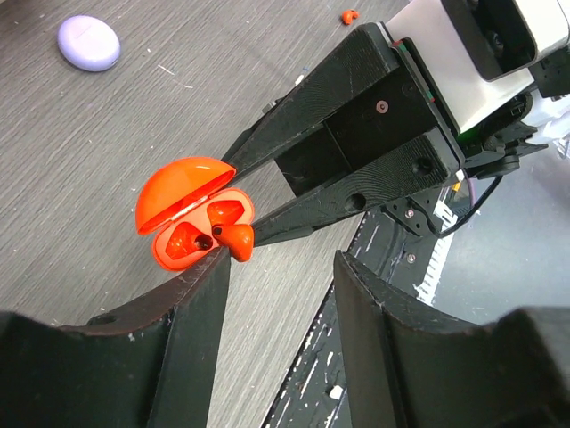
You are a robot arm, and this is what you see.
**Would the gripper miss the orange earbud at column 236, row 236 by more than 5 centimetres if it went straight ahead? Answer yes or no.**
no

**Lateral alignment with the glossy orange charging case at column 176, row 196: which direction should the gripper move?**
left

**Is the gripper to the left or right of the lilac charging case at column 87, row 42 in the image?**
right

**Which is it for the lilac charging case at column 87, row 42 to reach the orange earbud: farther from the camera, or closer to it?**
closer

